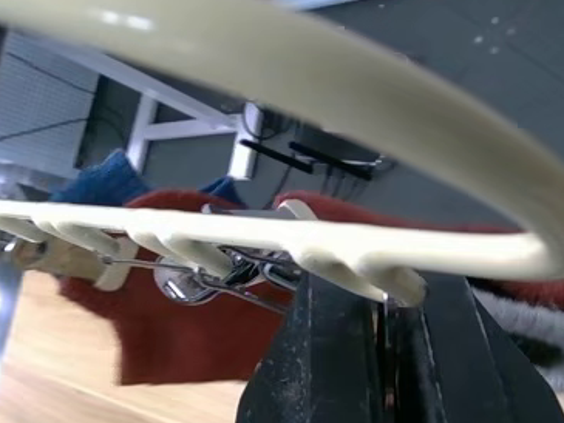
- Distance of the spot at pixel (504, 355) from the lens, in meters?
- 0.067 meters.
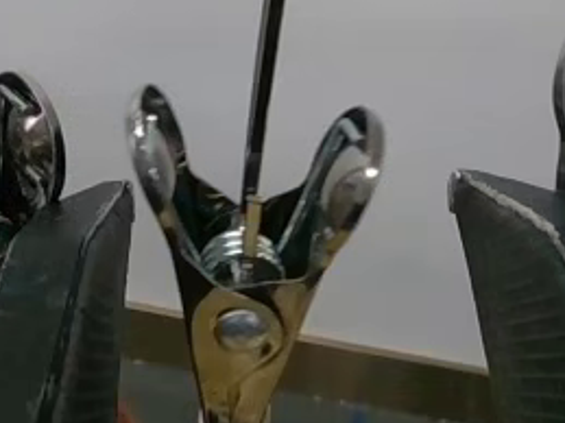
- Distance of the spot at pixel (511, 417) from the lens, in meters?
- 0.092 meters.
